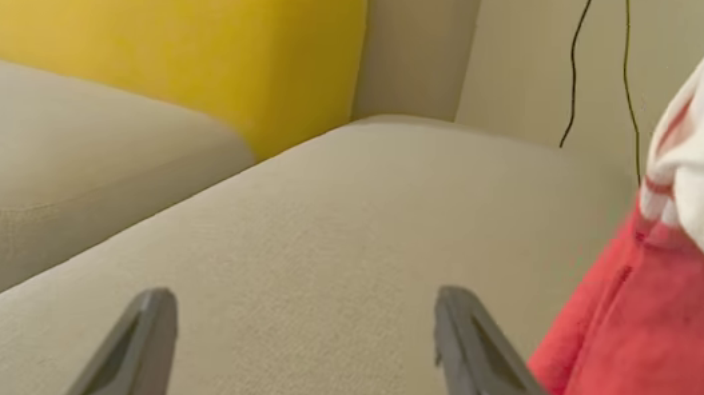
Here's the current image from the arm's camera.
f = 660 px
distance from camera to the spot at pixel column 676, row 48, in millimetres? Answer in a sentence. Measured from the camera, the spot at pixel column 676, row 48 is 1303 mm away.
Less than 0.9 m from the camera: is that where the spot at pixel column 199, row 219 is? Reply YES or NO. YES
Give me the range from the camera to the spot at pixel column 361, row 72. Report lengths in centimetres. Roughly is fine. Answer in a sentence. The spot at pixel column 361, row 72 lies at roughly 135 cm from the camera.
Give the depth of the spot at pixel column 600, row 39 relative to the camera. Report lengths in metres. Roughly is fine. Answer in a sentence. The spot at pixel column 600, row 39 sits 1.35 m from the camera.
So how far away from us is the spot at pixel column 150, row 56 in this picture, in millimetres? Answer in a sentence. The spot at pixel column 150, row 56 appears at a camera distance of 1180 mm.
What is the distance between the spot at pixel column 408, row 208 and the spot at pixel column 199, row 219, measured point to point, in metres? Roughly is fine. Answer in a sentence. distance from the spot at pixel column 408, row 208 to the spot at pixel column 199, row 219 is roughly 0.24 m
